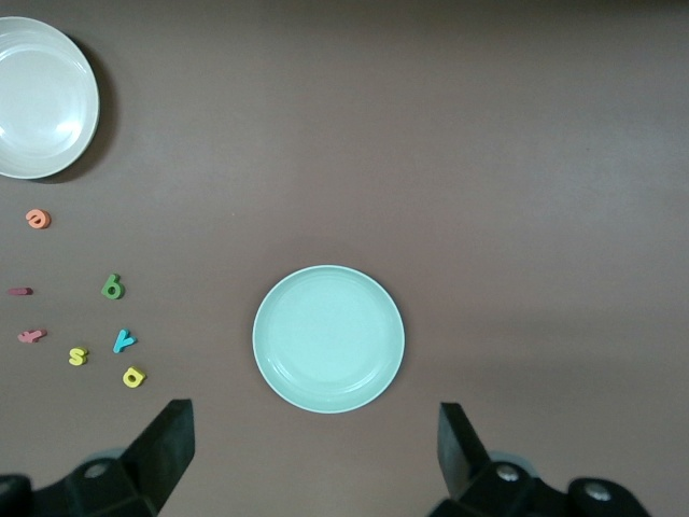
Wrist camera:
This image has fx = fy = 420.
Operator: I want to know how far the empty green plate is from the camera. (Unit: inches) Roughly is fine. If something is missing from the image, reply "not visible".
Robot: Approximately 22 inches.
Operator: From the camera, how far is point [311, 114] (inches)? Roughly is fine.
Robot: Approximately 21 inches.
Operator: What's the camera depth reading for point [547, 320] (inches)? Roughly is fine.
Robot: Approximately 22 inches.
